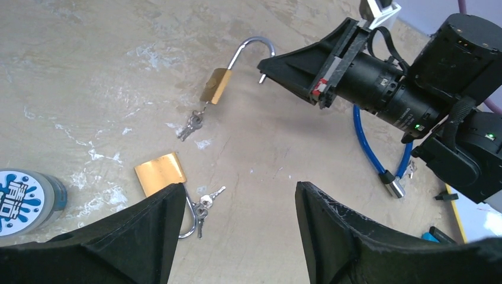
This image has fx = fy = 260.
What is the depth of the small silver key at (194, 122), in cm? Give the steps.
True span ≈ 5.4 cm
Edge pixels: (183, 141), (201, 111)
Span in pixels = sqrt((201 - 183)^2 + (141 - 111)^2) = 35 px
Depth = focal length * true span / span in pixels = 260 * 5.4 / 35 = 40.1 cm
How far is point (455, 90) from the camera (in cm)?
23.2
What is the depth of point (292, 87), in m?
0.310
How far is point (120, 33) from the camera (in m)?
0.367
